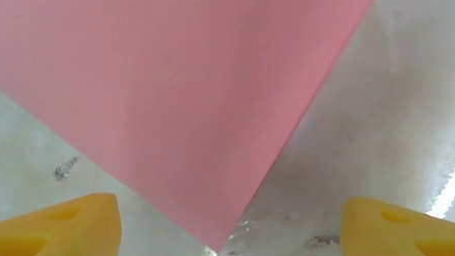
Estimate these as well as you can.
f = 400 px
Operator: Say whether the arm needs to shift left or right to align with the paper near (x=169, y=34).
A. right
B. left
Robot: B
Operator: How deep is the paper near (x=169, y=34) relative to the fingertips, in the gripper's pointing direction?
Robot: 0.025 metres.
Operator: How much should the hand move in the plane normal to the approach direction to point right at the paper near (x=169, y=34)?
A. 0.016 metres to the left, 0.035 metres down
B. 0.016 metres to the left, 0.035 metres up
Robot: B
